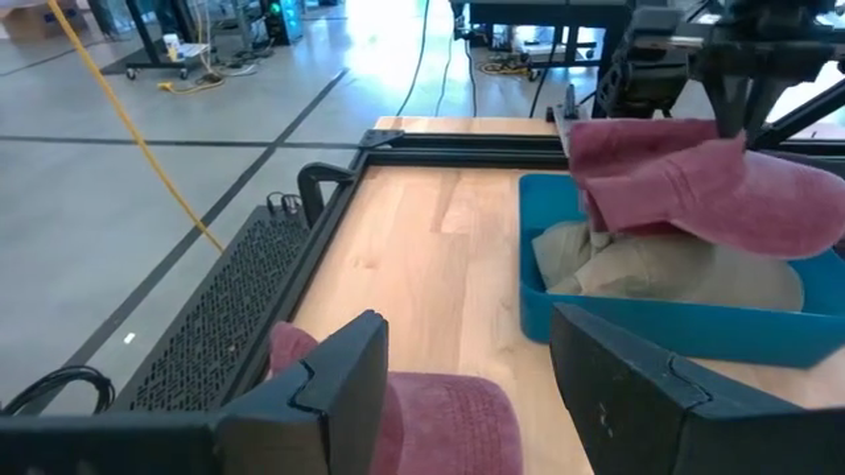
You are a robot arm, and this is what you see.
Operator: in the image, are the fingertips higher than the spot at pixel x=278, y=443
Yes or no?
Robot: Yes.
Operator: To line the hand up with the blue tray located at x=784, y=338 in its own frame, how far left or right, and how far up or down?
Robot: You'd move 25.9 centimeters right and 12.1 centimeters down.
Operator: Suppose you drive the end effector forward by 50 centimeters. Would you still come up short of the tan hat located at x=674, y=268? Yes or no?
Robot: no
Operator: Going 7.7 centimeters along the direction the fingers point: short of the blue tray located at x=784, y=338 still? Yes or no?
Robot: yes
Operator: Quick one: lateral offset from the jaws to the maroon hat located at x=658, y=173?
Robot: About 15.7 centimeters right.
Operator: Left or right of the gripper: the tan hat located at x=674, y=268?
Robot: Right, I think.
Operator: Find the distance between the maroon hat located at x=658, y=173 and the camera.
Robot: 30.8 centimeters.
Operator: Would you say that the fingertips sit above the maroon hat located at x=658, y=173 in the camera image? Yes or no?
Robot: No.
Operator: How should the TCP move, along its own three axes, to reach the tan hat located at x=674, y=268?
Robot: The gripper should go 18.2 centimeters right, 7.6 centimeters down and 20.8 centimeters forward.
